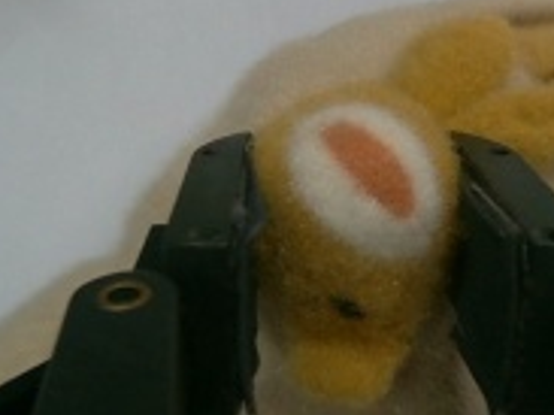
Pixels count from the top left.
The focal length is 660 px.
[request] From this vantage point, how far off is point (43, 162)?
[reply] The camera sees point (43, 162) at a depth of 20.4 centimetres.
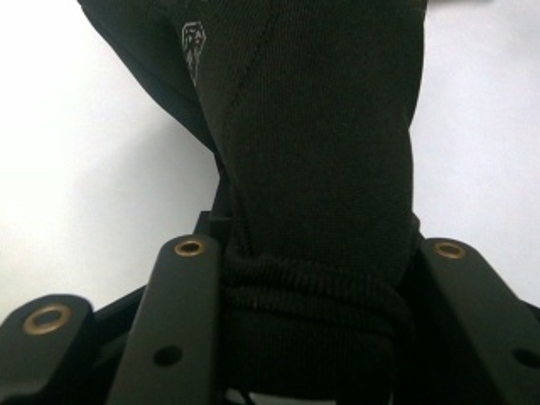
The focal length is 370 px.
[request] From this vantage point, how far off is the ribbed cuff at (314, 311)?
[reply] The camera sees the ribbed cuff at (314, 311) at a depth of 6.7 centimetres.
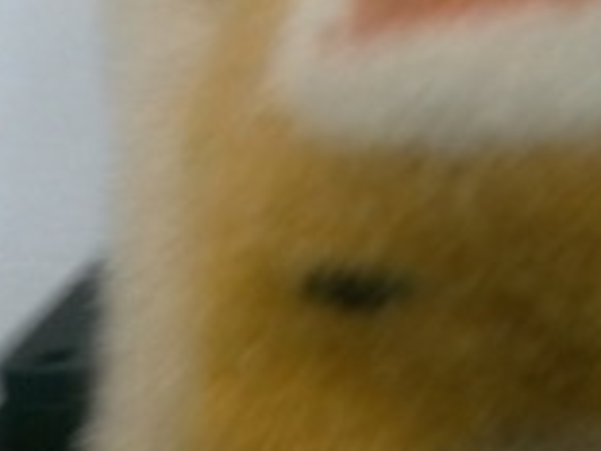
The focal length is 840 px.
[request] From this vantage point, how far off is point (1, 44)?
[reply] The camera sees point (1, 44) at a depth of 13.7 centimetres.
